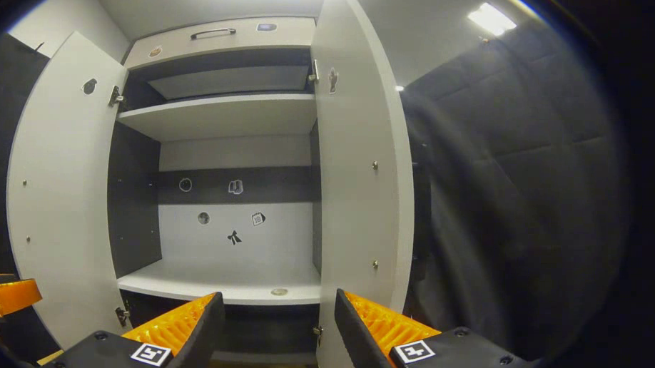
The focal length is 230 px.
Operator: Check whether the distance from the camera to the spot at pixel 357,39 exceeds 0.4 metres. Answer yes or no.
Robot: no
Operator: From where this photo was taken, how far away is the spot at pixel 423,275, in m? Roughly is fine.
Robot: 0.99 metres
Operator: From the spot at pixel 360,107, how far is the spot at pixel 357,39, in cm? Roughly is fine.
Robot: 9 centimetres
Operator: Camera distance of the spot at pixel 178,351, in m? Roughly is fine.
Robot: 0.05 metres
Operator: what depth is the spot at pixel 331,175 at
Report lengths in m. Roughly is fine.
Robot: 0.35 metres
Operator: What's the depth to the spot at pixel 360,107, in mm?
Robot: 219 millimetres
